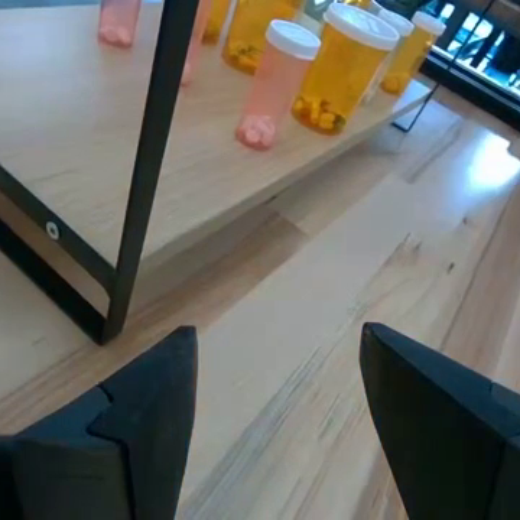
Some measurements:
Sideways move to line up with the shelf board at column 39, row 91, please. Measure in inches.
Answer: Left: 4.2 inches
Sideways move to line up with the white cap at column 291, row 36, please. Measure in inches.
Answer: Right: 0.6 inches
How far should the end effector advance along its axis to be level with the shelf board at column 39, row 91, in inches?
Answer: 5.8 inches
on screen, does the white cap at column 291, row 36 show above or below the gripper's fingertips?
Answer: Above
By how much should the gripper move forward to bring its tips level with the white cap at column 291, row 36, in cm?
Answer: 15.5 centimetres
